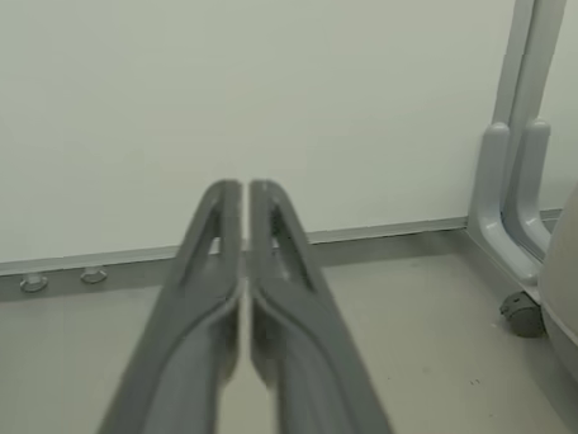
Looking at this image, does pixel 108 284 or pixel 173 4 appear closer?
pixel 173 4

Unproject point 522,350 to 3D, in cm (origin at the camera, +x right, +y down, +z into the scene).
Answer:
(30.3, 17.3, 86.0)

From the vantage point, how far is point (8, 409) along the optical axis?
71.3 cm

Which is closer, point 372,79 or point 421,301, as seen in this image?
point 372,79

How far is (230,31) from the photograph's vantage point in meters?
0.745

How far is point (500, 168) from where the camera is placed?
94.6 centimetres

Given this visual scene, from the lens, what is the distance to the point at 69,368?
30.49 inches

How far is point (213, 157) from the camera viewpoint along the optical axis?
2.713 feet

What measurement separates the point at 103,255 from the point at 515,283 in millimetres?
612

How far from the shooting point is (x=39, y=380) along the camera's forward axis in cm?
75.3

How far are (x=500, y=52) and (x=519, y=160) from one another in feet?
0.573

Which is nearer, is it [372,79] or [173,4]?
[173,4]

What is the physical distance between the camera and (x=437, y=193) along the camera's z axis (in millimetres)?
962

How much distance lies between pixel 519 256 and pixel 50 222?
64.7cm

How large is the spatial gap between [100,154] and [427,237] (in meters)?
0.570

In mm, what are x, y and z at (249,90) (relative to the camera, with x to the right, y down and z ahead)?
(-50, -162, 791)

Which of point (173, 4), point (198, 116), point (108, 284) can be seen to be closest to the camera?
point (173, 4)

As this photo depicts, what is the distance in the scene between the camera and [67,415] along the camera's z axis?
714 millimetres

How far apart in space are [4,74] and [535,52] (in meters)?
0.705

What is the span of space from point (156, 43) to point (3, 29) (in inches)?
6.94

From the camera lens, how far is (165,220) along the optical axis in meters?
0.855

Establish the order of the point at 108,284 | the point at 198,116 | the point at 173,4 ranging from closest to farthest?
the point at 173,4 → the point at 198,116 → the point at 108,284

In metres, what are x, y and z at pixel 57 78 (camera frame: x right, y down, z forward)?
(-0.275, -0.165, 0.712)
